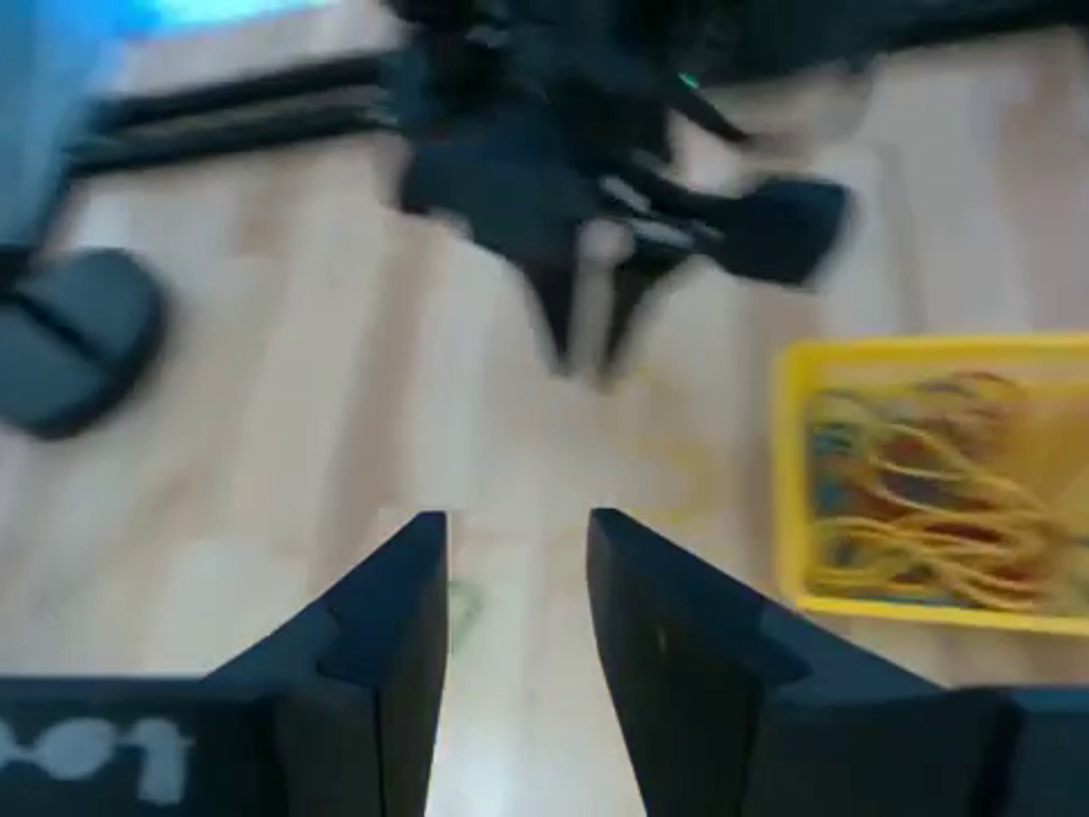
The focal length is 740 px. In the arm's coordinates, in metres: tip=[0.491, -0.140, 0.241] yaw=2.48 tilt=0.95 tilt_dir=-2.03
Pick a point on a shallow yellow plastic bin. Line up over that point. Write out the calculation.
Shallow yellow plastic bin: pixel (978, 450)
Spot straight below the gripper: (639, 764)
Offset right in the image ≈ 0.156 m
Offset up in the image ≈ 0.109 m
Image right, in the arm's axes = (cos(yaw), sin(yaw)) = (cos(2.48), sin(2.48)) = (-0.789, 0.614)
Image up, in the arm's axes = (-sin(yaw), cos(yaw)) = (-0.614, -0.789)
Move = offset right × image right + offset up × image up = 0.156 × (-0.789, 0.614) + 0.109 × (-0.614, -0.789) = (-0.190, 0.010) m
New position = tip + move = (0.491, -0.140) + (-0.190, 0.010) = (0.301, -0.130) m
Length of the move = √((-0.190)² + 0.010²) = 0.190 m
Lined up before moving (within 0.02 m)? 0.190 ≥ 0.02, so no
